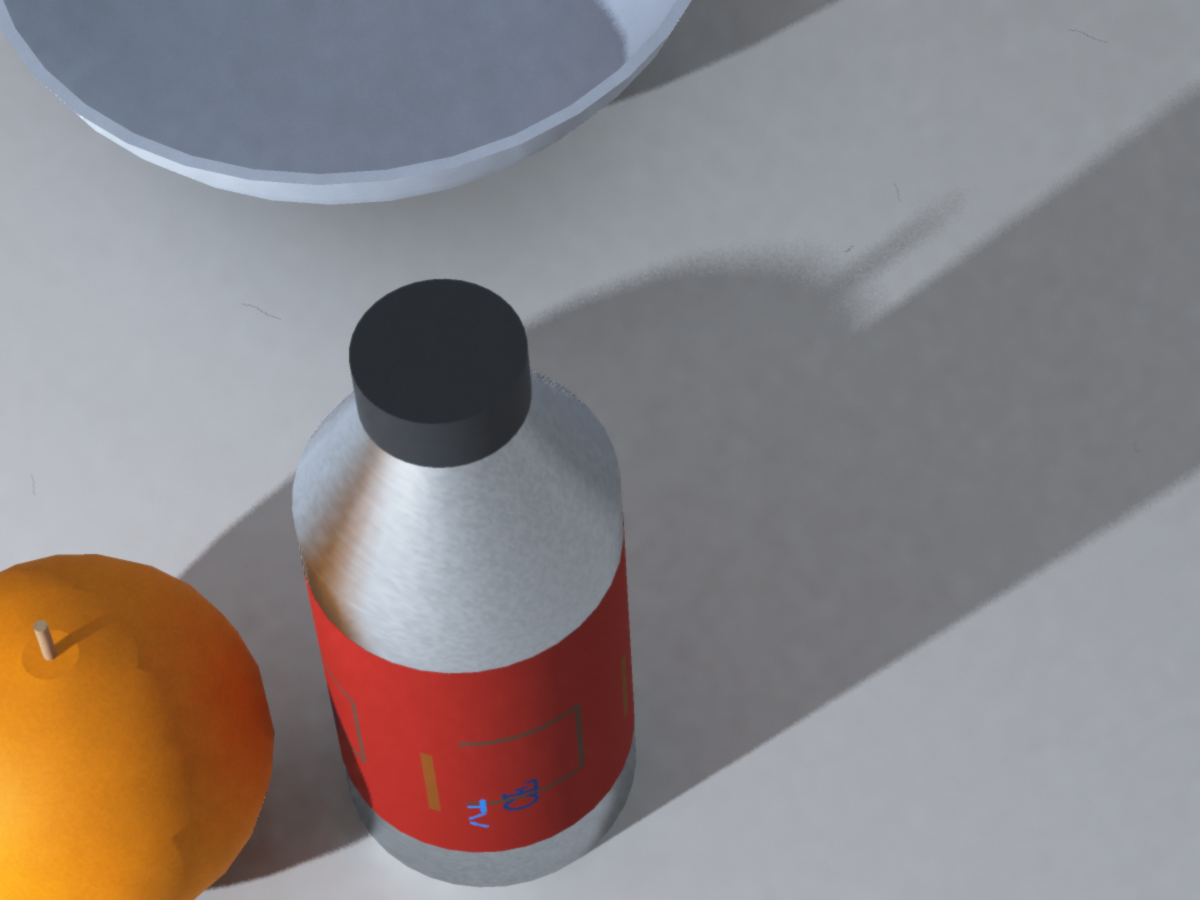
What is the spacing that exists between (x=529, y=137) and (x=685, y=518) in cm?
8.7

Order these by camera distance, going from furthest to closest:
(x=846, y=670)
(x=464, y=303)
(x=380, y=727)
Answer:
(x=846, y=670), (x=380, y=727), (x=464, y=303)

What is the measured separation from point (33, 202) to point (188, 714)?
0.19 m

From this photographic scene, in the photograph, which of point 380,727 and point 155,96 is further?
point 155,96

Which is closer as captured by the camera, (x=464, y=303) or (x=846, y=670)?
(x=464, y=303)

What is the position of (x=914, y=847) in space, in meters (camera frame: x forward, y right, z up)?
(0.654, 0.062, -0.078)

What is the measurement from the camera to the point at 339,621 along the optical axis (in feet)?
1.92

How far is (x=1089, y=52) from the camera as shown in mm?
768

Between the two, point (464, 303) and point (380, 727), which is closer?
point (464, 303)

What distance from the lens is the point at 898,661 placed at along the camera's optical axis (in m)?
0.68

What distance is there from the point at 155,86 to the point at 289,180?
0.252ft

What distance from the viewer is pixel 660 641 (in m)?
0.68

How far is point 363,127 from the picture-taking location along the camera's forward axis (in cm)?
75.8

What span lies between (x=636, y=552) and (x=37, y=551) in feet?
0.42

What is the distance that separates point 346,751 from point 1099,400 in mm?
186

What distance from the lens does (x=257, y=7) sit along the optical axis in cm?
78.0

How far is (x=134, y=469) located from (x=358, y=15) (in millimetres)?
132

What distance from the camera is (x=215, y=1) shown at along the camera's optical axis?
781mm

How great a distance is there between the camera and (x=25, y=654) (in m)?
0.61

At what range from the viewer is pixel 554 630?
58.2 centimetres

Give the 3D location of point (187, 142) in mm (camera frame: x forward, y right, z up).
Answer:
(744, -93, 69)

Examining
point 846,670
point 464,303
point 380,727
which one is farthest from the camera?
point 846,670

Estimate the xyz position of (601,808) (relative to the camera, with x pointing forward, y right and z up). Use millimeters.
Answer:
(648, 0, -70)
